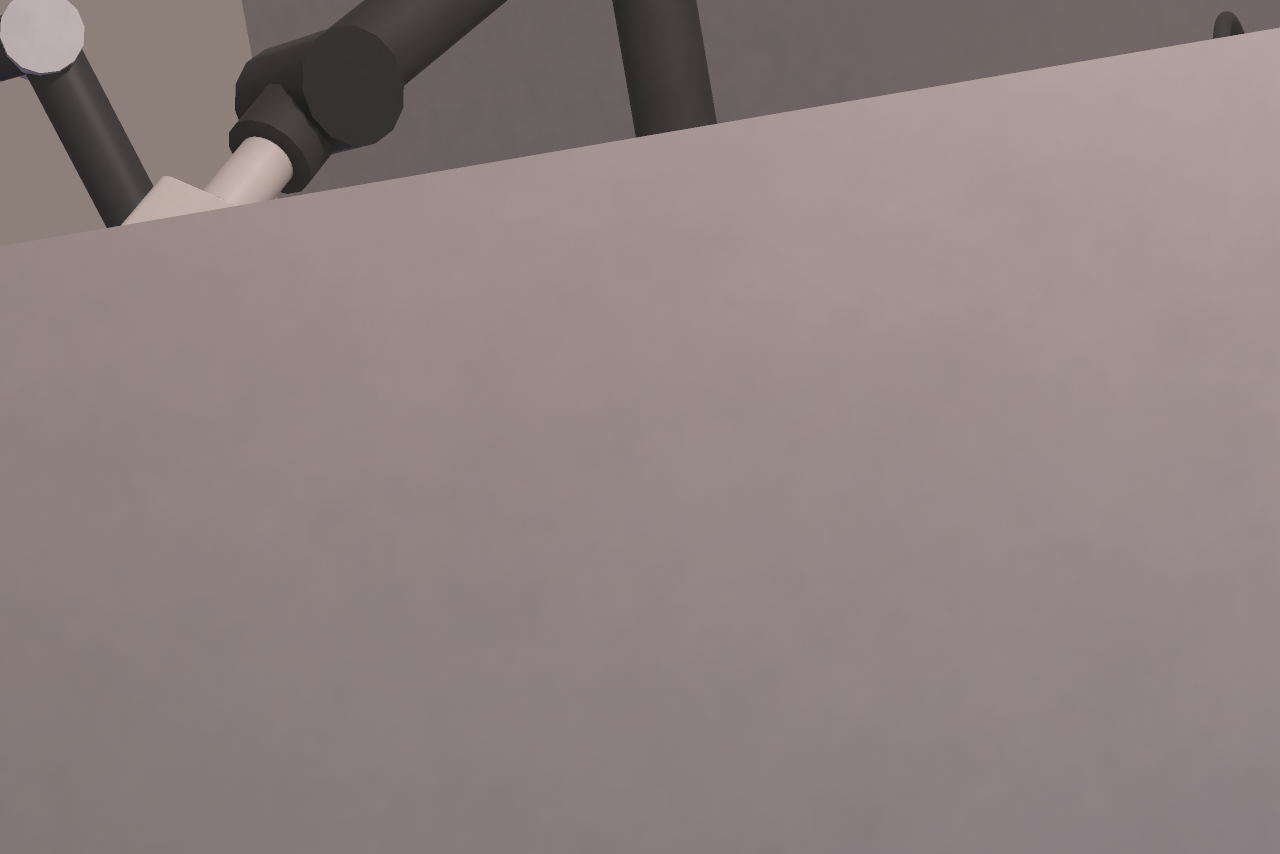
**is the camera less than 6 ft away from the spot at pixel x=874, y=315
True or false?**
true

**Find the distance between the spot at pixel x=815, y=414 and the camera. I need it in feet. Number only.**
3.1

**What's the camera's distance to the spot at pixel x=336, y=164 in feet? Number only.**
22.0

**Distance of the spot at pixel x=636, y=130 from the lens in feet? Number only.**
5.5

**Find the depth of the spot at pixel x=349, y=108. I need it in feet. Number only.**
4.9

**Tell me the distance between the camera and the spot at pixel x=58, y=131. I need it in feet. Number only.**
5.2

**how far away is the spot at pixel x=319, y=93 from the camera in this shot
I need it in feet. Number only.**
4.8

